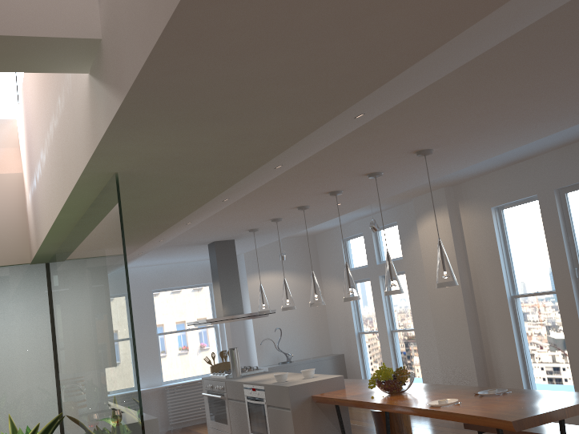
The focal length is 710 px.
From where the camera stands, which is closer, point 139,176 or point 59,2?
point 59,2

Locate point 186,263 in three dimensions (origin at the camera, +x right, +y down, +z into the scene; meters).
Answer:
(-1.67, 0.74, 11.59)

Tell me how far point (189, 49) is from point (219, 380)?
23.8ft

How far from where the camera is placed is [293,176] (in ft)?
17.7

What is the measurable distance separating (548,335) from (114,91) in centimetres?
609

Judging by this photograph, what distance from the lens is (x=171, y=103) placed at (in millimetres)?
2387

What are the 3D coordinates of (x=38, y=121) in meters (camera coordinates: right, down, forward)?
(-1.70, -0.65, 4.89)

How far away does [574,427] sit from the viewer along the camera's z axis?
17.0 ft

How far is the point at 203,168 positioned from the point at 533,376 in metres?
5.42

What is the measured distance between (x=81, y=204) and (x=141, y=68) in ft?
6.85

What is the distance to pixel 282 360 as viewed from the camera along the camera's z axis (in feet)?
37.3

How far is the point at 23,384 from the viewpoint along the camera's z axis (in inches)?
248

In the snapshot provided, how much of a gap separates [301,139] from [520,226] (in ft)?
16.7

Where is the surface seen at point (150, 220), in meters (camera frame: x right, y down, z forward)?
(-0.94, 0.02, 4.88)

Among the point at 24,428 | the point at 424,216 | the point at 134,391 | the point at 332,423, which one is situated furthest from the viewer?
the point at 424,216

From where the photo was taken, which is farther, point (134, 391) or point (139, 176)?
point (139, 176)

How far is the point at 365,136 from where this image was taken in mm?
4391

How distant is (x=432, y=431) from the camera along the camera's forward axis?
307 inches

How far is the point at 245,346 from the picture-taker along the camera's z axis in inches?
458

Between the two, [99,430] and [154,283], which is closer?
[99,430]

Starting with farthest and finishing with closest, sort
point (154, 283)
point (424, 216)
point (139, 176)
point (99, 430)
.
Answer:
point (154, 283) → point (424, 216) → point (99, 430) → point (139, 176)

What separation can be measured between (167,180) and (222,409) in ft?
18.5

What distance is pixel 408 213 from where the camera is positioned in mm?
9353
